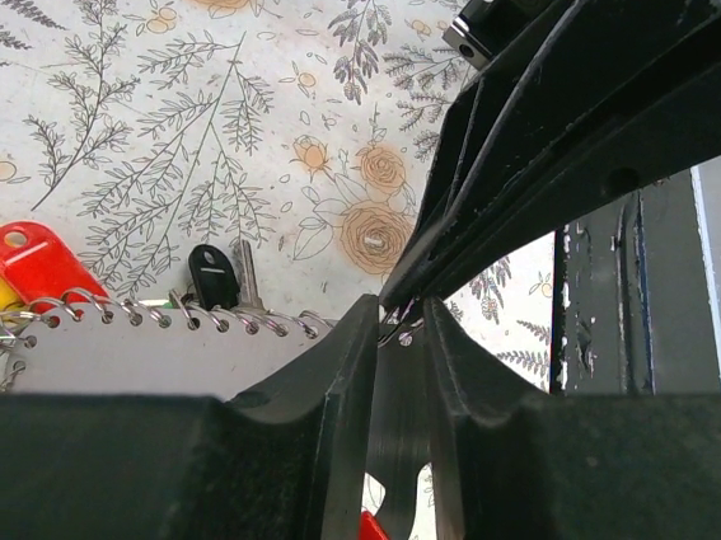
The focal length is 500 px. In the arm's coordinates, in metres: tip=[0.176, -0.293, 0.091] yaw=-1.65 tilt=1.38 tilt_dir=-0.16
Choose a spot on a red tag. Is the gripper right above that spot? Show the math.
Red tag: at (38, 266)
Going straight down, the gripper lands at: (397, 303)
Error right in the image: about -0.110 m
Error up in the image: about 0.020 m
Image right, in the arm's axes = (cos(yaw), sin(yaw)) = (cos(-1.65), sin(-1.65)) = (-0.079, -0.997)
Image up, in the arm's axes = (-sin(yaw), cos(yaw)) = (0.997, -0.079)
Move = error right * image right + error up * image up = -0.110 * (-0.079, -0.997) + 0.020 * (0.997, -0.079) = (0.029, 0.108) m
New position = tip + move = (0.176, -0.293) + (0.029, 0.108) = (0.205, -0.185) m
Distance to move = sqrt(0.029^2 + 0.108^2) = 0.112 m
Lined up (within 0.02 m)? 0.112 >= 0.02, so no
